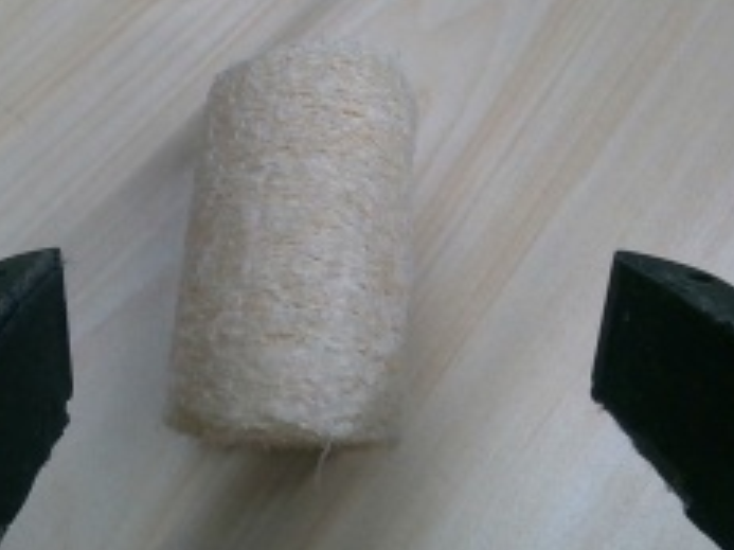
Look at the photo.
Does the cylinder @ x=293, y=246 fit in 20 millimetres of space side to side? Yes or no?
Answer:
no
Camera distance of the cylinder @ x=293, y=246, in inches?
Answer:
5.0 inches
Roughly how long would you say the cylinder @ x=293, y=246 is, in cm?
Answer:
7.9 centimetres
